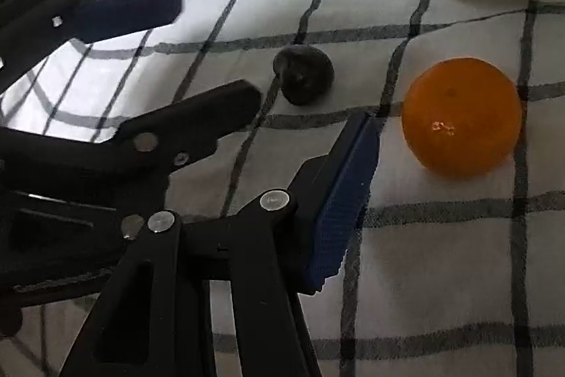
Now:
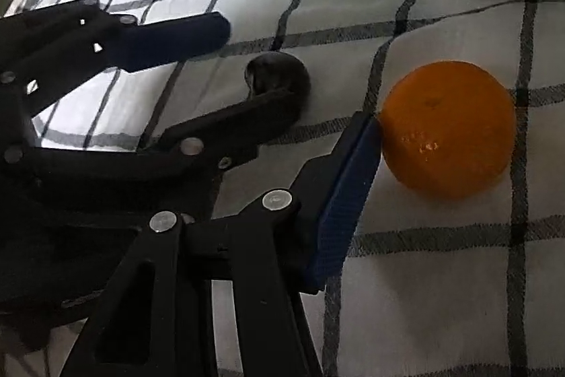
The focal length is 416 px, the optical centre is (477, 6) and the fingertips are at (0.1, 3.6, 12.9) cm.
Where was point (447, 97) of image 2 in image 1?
[465, 89]
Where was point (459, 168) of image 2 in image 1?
[472, 151]
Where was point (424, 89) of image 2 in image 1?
[444, 82]
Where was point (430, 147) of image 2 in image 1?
[449, 131]
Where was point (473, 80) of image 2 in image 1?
[487, 76]
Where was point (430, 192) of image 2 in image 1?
[444, 171]
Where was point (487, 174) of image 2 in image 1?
[495, 156]
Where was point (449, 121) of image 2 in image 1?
[467, 110]
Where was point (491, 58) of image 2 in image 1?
[497, 58]
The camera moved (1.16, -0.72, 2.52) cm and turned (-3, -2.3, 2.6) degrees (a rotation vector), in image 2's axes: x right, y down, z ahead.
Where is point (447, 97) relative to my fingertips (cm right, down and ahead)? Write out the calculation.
In image 1: (465, 89)
Lens distortion: small
With the camera's turn undone = (465, 89) rotated by (3, 2.3, -2.6) degrees = (485, 67)
Shift in x = 485 - 447 = 38 px
Pixels from centre = 485 - 477 = 8 px
Depth = (focal length * move right - pixels from centre * move ahead) / shift = (416 * 1.16 - 8 * 2.52) / 38 = (482.56 - 20.16) / 38 = 462.4 / 38 = 12.2 cm
Right of the camera = (x - centre x) * depth / focal length = (447 - 477) * 12.2 / 416 = -0.9 cm
Down from the camera = (y - centre y) * depth / focal length = (97 - 6) * 12.2 / 416 = 2.7 cm
Offset = (right, down, depth) - fingertips = (-0.9, 2.7, 12.2) - (0.1, 3.6, 12.9) = (-1.0, -0.9, -0.7) cm
Between the fingers? maybe
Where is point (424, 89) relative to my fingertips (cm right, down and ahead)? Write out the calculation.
In image 1: (444, 82)
Lens distortion: small
With the camera's turn undone = (444, 82) rotated by (3, 2.3, -2.6) degrees = (464, 61)
Shift in x = 464 - 424 = 40 px
Pixels from centre = 464 - 477 = -13 px
Depth = (focal length * move right - pixels from centre * move ahead) / shift = (416 * 1.16 - (-13) * 2.52) / 40 = (482.56 - (-32.76)) / 40 = 515.32 / 40 = 12.9 cm
Right of the camera = (x - centre x) * depth / focal length = (424 - 477) * 12.9 / 416 = -1.6 cm
Down from the camera = (y - centre y) * depth / focal length = (89 - 6) * 12.9 / 416 = 2.6 cm
Offset = (right, down, depth) - fingertips = (-1.6, 2.6, 12.9) - (0.1, 3.6, 12.9) = (-1.7, -1.0, 0.0) cm
Between the fingers? maybe
